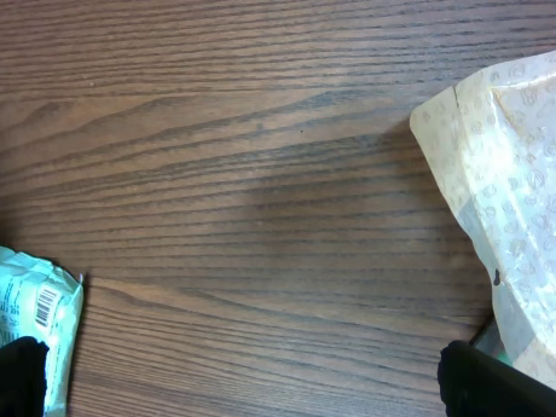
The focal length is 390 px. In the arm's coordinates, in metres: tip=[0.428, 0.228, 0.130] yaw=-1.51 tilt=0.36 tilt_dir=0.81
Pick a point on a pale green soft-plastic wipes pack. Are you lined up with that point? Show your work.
Pale green soft-plastic wipes pack: at (32, 291)
Spot straight below the gripper: (313, 240)
Offset right in the picture ≈ -0.182 m
Offset up in the picture ≈ -0.043 m
Picture right, in the arm's axes = (cos(yaw), sin(yaw)) = (cos(-1.51), sin(-1.51)) = (0.061, -0.998)
Picture up, in the arm's axes = (-sin(yaw), cos(yaw)) = (0.998, 0.061)
Move = offset right × picture right + offset up × picture up = -0.182 × (0.061, -0.998) + (-0.043) × (0.998, 0.061) = (-0.054, 0.179) m
New position = tip + move = (0.428, 0.228) + (-0.054, 0.179) = (0.374, 0.407) m
Length of the move = √((-0.054)² + 0.179²) = 0.187 m
Lined up (within 0.02 m)? 0.187 ≥ 0.02, so no
